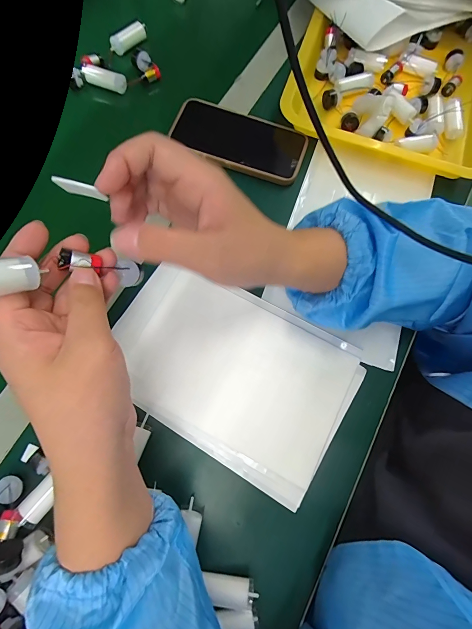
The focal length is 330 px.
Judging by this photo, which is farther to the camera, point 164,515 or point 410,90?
point 410,90

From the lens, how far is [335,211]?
28.4 centimetres

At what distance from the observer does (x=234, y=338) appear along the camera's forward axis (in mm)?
337

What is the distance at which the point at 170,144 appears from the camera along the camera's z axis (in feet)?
0.66

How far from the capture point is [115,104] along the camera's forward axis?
453 millimetres

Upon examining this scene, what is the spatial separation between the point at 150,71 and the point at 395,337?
1.502 ft

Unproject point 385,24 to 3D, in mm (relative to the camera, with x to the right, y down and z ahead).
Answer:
(185, -359, 408)

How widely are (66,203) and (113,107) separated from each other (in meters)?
0.15

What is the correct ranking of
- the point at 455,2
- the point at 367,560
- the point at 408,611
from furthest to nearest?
the point at 455,2
the point at 367,560
the point at 408,611

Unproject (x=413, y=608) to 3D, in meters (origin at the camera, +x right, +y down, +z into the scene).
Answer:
(0.098, 0.162, 0.181)

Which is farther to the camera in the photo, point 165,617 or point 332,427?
point 332,427

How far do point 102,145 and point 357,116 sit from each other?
0.35 m

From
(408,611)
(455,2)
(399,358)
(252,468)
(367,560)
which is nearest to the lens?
(408,611)

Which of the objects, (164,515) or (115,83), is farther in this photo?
(115,83)

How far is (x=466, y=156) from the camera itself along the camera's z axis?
1.529ft

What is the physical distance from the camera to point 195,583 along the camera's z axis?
223 mm

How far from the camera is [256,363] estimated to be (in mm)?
333

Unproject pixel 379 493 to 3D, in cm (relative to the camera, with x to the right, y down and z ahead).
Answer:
(12.2, 15.2, 27.9)

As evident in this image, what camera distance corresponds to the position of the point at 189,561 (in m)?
0.23

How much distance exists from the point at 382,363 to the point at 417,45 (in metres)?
0.42

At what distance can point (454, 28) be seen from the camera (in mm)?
464

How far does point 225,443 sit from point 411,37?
0.54 meters

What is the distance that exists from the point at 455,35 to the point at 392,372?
50.7cm
